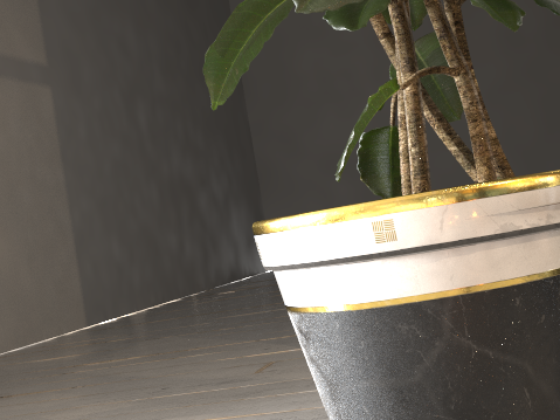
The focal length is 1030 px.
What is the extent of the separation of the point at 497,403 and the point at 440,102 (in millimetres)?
463

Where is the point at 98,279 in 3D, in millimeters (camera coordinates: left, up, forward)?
(833, -315, 4757)

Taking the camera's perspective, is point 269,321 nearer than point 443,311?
No

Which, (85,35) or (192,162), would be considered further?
(192,162)

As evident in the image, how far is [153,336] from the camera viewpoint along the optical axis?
3510 millimetres

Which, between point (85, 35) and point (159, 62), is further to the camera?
point (159, 62)

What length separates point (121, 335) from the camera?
380 cm

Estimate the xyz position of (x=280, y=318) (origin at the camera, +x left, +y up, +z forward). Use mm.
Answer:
(1, -352, 3388)

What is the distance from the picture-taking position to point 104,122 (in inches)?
201

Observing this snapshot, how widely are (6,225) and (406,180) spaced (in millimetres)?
3195

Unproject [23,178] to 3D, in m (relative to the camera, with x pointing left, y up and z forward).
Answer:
(1.05, 0.13, 4.21)

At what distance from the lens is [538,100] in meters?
7.23

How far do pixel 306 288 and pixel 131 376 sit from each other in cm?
161

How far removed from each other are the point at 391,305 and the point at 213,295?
4684 millimetres

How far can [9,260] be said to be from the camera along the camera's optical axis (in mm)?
4002

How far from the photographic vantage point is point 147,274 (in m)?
5.34

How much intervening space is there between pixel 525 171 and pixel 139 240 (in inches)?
124

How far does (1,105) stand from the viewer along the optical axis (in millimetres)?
4123

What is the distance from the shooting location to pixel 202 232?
6293 millimetres

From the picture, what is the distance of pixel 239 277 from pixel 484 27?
2487 mm

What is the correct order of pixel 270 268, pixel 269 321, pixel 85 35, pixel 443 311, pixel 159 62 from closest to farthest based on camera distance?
pixel 443 311
pixel 270 268
pixel 269 321
pixel 85 35
pixel 159 62

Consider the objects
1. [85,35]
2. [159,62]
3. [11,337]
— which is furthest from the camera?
[159,62]

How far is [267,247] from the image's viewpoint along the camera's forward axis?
3.20ft
